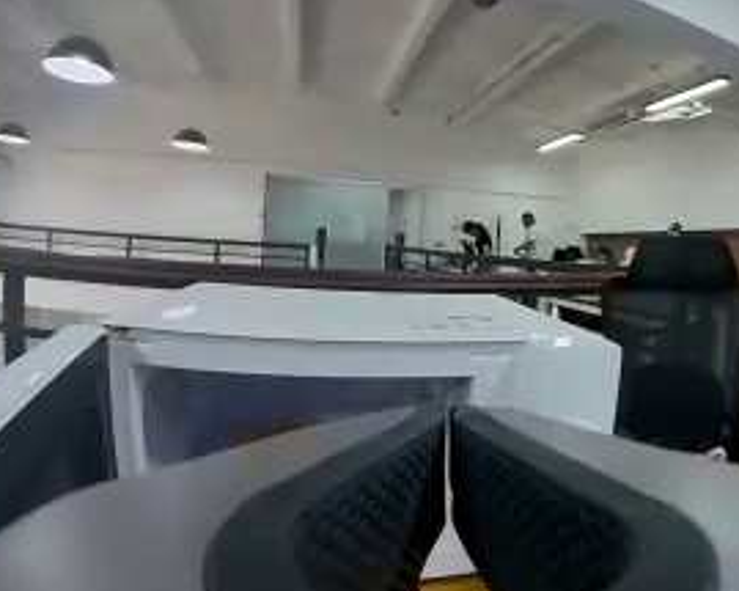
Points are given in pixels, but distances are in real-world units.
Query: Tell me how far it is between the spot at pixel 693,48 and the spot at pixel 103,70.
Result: around 366.1 cm
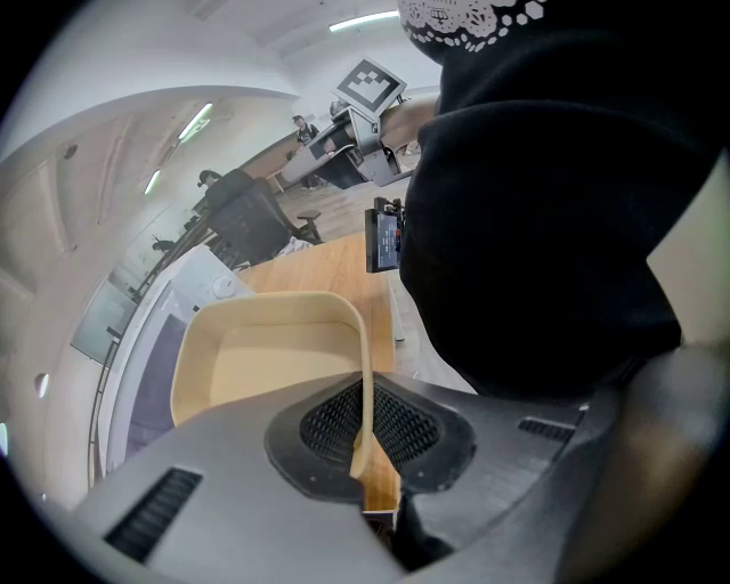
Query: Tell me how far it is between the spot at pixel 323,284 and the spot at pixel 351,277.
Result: around 7.9 cm
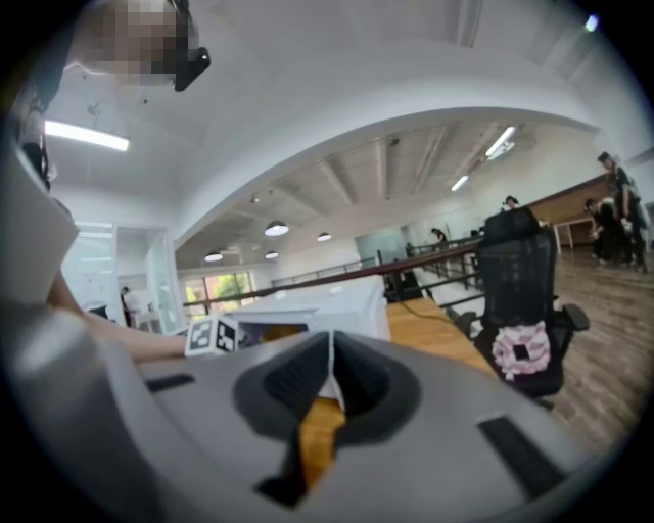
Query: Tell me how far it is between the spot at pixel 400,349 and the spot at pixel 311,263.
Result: around 522.2 cm
